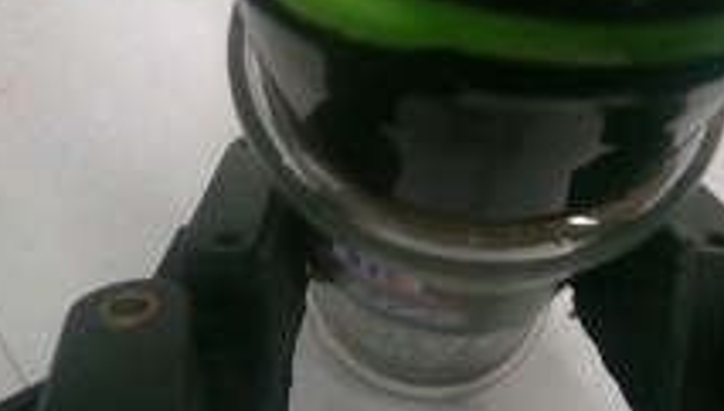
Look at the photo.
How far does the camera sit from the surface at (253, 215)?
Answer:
I'd estimate 0.076 m.
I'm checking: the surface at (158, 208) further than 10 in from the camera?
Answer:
No
